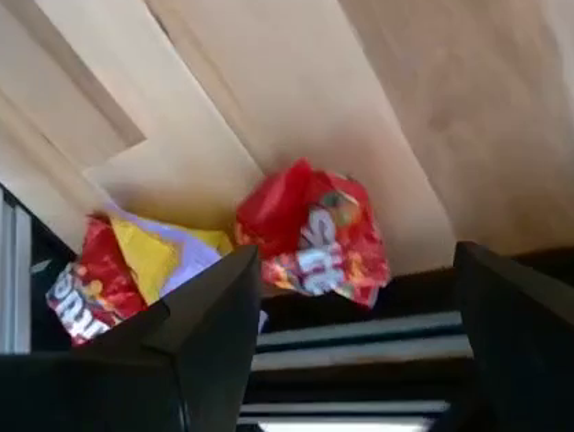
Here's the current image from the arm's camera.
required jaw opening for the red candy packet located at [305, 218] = 5.1 cm
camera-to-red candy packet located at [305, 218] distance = 13.5 cm
